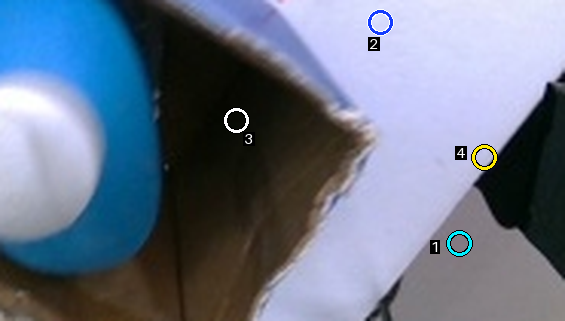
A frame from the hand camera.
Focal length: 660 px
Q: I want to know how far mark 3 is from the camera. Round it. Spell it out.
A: Twenty-nine centimetres.
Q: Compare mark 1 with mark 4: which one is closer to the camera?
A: Mark 4.
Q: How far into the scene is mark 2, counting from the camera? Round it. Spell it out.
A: Thirty-two centimetres.
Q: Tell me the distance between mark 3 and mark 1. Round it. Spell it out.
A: Ninety-two centimetres.
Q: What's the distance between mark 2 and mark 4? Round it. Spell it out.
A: Nine centimetres.
